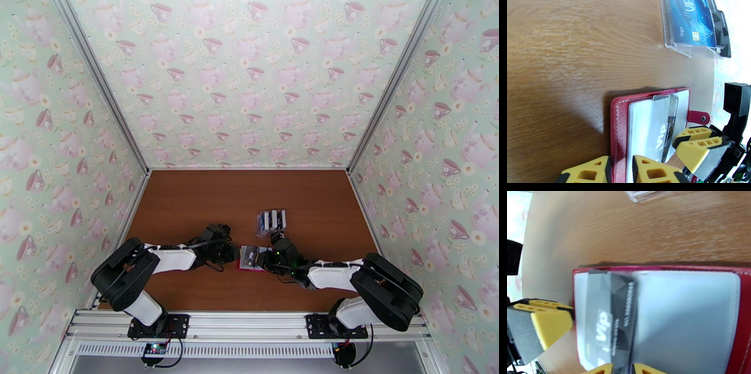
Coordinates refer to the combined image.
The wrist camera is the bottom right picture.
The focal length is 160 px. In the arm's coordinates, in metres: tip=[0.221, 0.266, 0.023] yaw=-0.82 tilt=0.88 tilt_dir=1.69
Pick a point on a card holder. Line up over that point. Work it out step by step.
Card holder: at (750, 313)
Where the gripper would land: (642, 358)
Error right in the image ≈ 0.065 m
Error up in the image ≈ 0.035 m
Image right, in the arm's axes = (cos(yaw), sin(yaw)) = (cos(-0.82), sin(-0.82)) = (0.682, -0.731)
Image up, in the arm's axes = (-sin(yaw), cos(yaw)) = (0.731, 0.682)
Move = error right × image right + error up × image up = 0.065 × (0.682, -0.731) + 0.035 × (0.731, 0.682) = (0.070, -0.024) m
Goal = tip + move = (0.221, 0.266) + (0.070, -0.024) = (0.291, 0.242) m
Length of the move = √(0.070² + (-0.024)²) = 0.074 m
Already lined up (within 0.02 m)? 0.074 ≥ 0.02, so no
